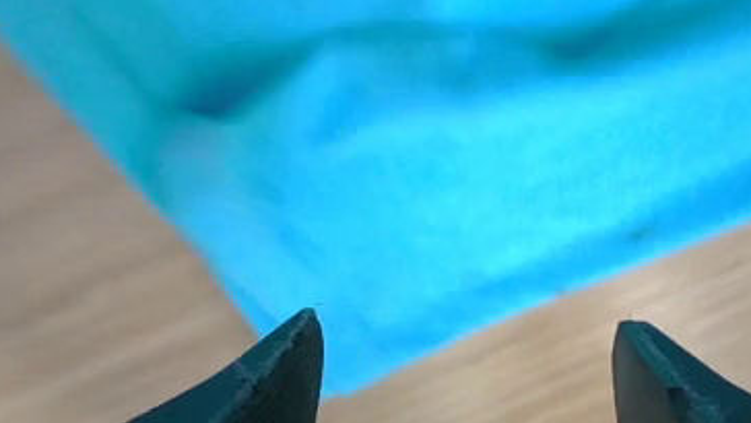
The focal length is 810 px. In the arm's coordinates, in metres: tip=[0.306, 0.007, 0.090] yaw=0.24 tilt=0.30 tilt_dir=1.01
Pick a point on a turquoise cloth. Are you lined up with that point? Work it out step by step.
Turquoise cloth: at (450, 23)
Spot straight below the gripper: (412, 131)
Error right in the picture: about 0.011 m
Error up in the picture: about 0.026 m
Picture right, in the arm's axes = (cos(yaw), sin(yaw)) = (cos(0.24), sin(0.24)) = (0.971, 0.238)
Picture up, in the arm's axes = (-sin(yaw), cos(yaw)) = (-0.238, 0.971)
Move = error right * picture right + error up * picture up = 0.011 * (0.971, 0.238) + 0.026 * (-0.238, 0.971) = (0.004, 0.028) m
Goal = tip + move = (0.306, 0.007) + (0.004, 0.028) = (0.310, 0.035) m
Distance to move = sqrt(0.004^2 + 0.028^2) = 0.028 m
Lined up (within 0.02 m)? 0.028 >= 0.02, so no
